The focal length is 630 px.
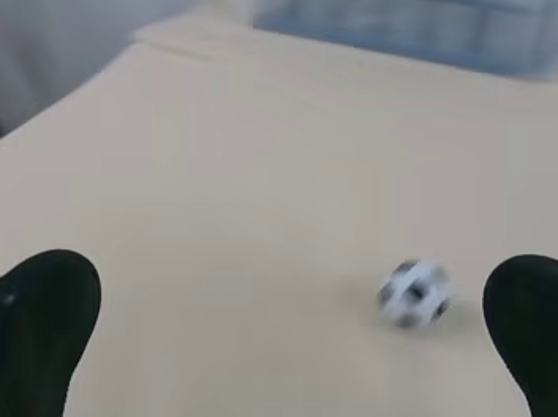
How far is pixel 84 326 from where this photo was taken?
0.320 ft

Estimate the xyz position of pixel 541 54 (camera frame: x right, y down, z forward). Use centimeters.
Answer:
(17.9, -10.5, 44.1)

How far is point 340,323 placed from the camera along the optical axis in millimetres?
199

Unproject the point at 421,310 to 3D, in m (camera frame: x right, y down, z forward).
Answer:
(0.046, 0.034, 0.204)

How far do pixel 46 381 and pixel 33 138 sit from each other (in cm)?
25.6

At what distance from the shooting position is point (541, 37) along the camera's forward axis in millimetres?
438

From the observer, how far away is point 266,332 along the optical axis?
19.4 cm

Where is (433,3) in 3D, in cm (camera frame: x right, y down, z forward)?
(11.2, -14.8, 46.6)

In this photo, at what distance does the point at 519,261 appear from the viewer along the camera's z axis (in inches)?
3.92

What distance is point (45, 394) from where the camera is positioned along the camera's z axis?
80 millimetres

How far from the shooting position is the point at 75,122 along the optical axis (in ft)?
1.086

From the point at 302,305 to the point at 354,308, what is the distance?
1.7 centimetres

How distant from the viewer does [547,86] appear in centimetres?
41.3

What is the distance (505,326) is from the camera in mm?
100

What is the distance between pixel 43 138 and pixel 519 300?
0.886 feet
